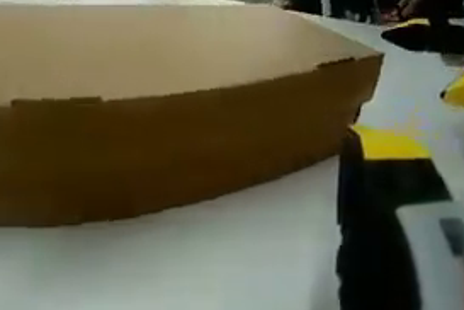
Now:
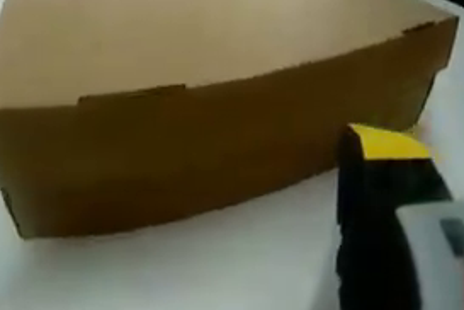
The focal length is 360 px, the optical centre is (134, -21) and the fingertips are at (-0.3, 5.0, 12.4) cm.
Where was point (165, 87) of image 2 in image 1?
[83, 98]
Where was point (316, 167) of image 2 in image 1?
[250, 179]
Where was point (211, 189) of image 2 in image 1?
[147, 193]
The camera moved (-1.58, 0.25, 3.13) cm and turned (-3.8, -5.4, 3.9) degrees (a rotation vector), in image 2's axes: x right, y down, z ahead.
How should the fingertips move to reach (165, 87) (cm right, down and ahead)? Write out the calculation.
In image 1: (83, 98)
Lens distortion: too large to triangulate
Depth ~ 13.0 cm
Right of the camera = (x - centre x) * depth / focal length = (165 - 134) * 13.0 / 360 = 1.1 cm
Down from the camera = (y - centre y) * depth / focal length = (87 - (-21)) * 13.0 / 360 = 3.9 cm
From the fingertips = (right, down, depth) - fingertips = (1.1, 3.9, 13.0) - (-0.3, 5.0, 12.4) = (1.4, -1.1, 0.6) cm
Is that point where the fingertips would close? maybe
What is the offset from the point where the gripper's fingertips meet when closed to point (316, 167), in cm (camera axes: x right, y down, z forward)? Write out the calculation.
In image 1: (250, 179)
Lens distortion: too large to triangulate
Depth ~ 17.9 cm
Right of the camera ~ 11.3 cm
Down from the camera ~ 11.6 cm
From the fingertips = (right, down, depth) - fingertips = (11.3, 11.6, 17.9) - (-0.3, 5.0, 12.4) = (11.6, 6.6, 5.5) cm
Is that point where the fingertips would close? no
